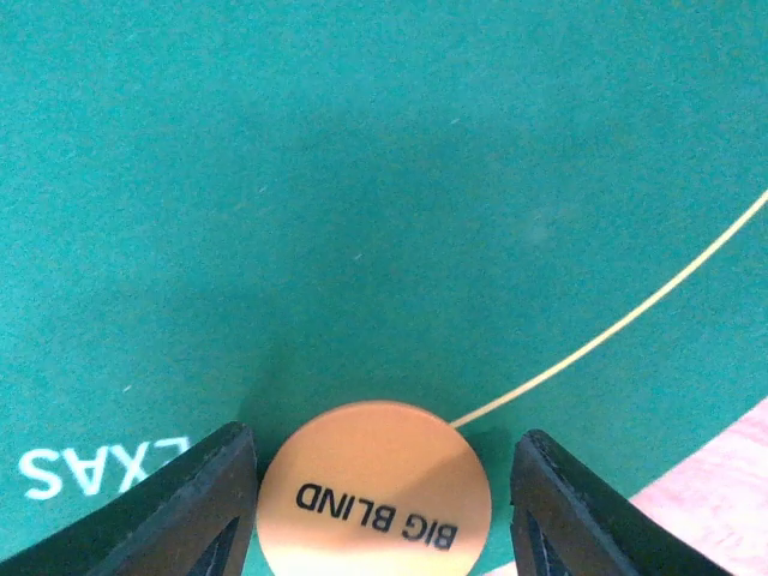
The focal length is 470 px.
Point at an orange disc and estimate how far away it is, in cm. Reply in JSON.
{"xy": [375, 495], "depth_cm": 9.3}
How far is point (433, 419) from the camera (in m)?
0.093
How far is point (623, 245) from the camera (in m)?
0.096
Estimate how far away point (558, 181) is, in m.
0.093
